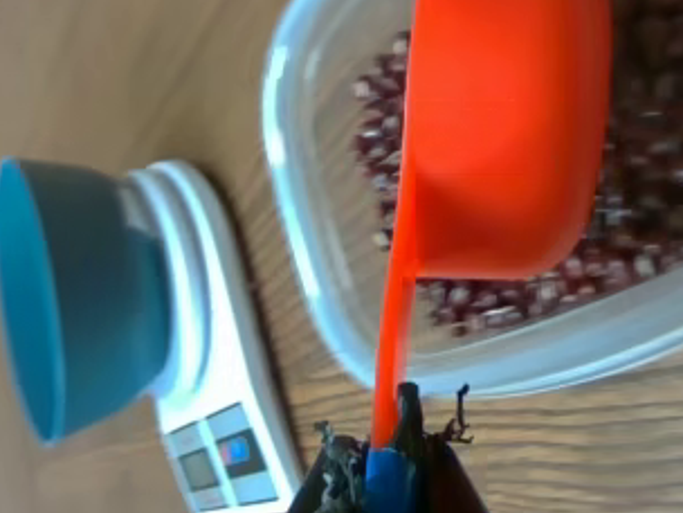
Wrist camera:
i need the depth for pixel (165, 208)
41.7 cm
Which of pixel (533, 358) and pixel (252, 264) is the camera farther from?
Pixel (252, 264)
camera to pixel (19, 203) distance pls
46.9 cm
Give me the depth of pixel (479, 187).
10.2 cm
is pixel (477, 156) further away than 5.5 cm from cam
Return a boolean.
True
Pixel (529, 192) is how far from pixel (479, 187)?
0.7 cm
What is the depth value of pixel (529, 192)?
10.3 cm
